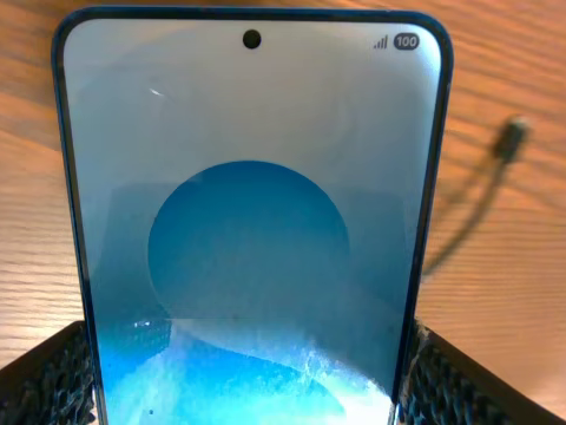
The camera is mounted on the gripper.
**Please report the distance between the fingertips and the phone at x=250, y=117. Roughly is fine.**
6 centimetres

